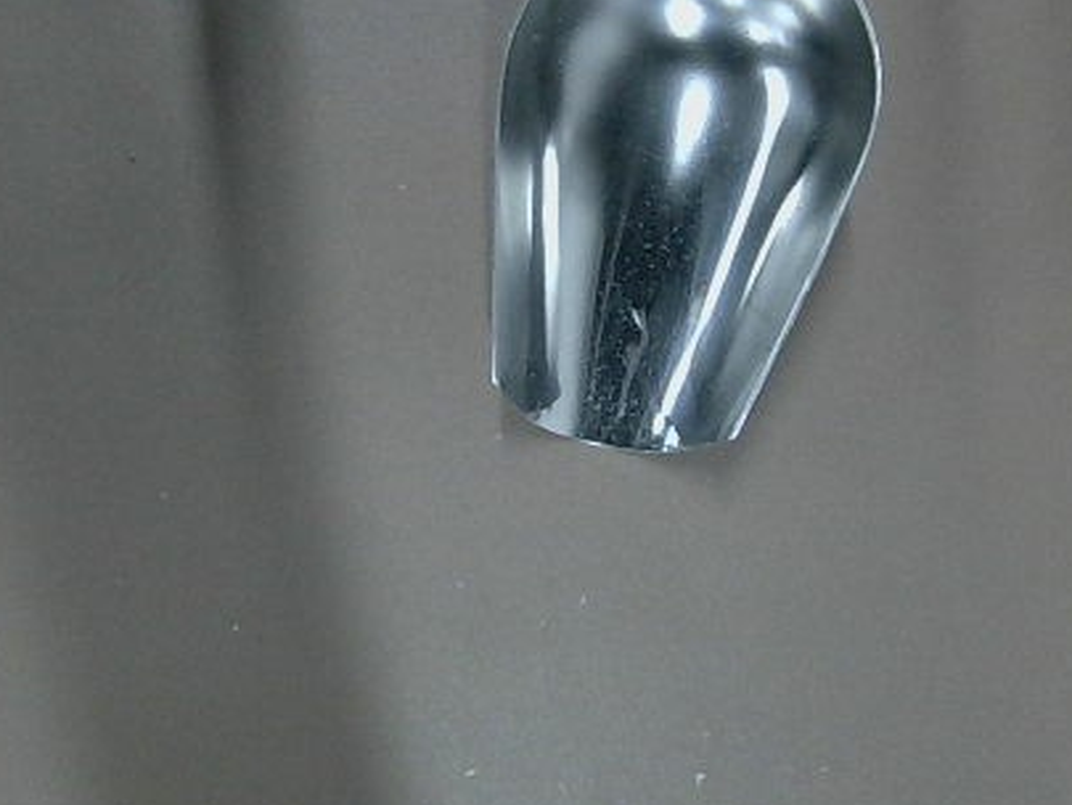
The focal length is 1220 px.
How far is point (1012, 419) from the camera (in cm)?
35.8
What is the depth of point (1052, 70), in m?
0.354
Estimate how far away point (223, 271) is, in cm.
35.2
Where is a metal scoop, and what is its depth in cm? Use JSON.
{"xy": [676, 244], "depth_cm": 33.1}
